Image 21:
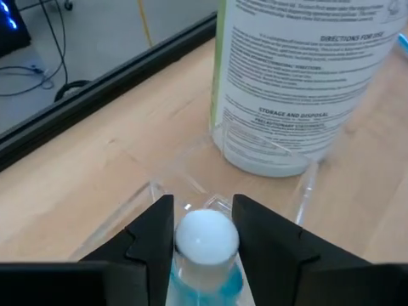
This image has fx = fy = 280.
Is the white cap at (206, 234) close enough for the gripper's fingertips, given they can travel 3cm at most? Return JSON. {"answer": true}
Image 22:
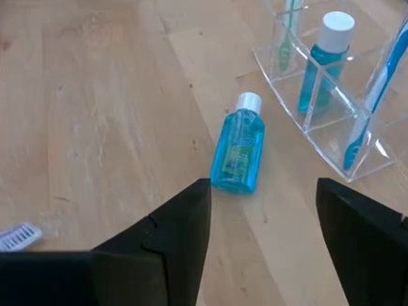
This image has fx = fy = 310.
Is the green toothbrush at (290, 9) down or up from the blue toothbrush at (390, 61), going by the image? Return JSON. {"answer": "up"}
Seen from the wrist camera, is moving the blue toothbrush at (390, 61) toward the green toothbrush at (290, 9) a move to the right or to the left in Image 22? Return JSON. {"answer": "left"}
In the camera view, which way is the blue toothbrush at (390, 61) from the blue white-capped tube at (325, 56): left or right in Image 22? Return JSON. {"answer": "right"}
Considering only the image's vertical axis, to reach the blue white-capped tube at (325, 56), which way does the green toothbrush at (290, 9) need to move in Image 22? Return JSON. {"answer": "down"}
